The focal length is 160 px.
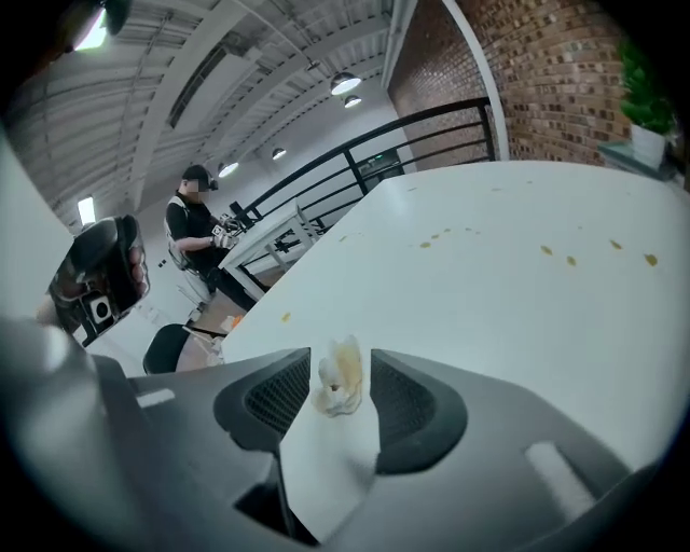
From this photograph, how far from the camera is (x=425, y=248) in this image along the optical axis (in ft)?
0.58

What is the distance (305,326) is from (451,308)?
0.486ft

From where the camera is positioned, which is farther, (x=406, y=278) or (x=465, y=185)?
(x=465, y=185)

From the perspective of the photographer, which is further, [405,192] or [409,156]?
[409,156]

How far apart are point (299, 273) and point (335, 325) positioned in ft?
0.48

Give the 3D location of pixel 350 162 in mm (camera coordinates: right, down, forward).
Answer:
(105, -1049, 1437)

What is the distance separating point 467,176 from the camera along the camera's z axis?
9.95 inches

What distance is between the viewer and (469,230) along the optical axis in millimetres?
160

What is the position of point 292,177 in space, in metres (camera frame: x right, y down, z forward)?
(-0.520, -0.993, 1.600)

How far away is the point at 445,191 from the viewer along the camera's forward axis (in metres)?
0.25

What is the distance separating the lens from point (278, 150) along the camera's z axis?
14.490 ft

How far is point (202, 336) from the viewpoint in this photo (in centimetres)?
79.1

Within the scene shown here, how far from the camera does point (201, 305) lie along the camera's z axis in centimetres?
299.8

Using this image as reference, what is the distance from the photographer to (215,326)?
214.4cm

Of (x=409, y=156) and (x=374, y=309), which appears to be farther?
(x=409, y=156)

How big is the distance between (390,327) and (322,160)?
1.74m

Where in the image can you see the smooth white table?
[507, 292]

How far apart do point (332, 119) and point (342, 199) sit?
9.427ft
